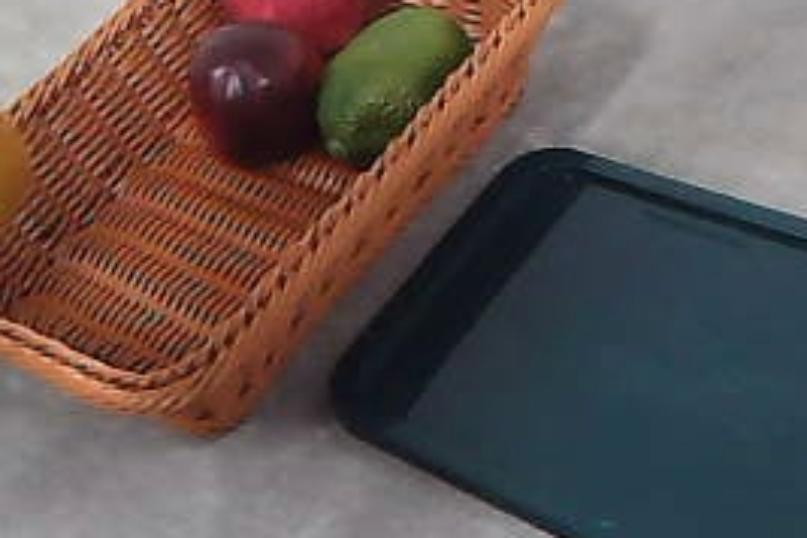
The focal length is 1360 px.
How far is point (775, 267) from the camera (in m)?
0.516
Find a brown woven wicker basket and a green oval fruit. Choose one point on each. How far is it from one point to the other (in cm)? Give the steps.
Brown woven wicker basket: at (158, 279), depth ~ 58.4 cm
Green oval fruit: at (400, 61), depth ~ 56.6 cm
Offset across the image ~ 13.7 cm
Depth offset = 58.4 - 56.6 = 1.8 cm
Straight-line distance = sqrt(offset across the image**2 + depth offset**2) = sqrt(13.7**2 + 1.8**2) = 13.8 cm
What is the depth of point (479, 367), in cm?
51.9
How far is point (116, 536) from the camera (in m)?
0.509
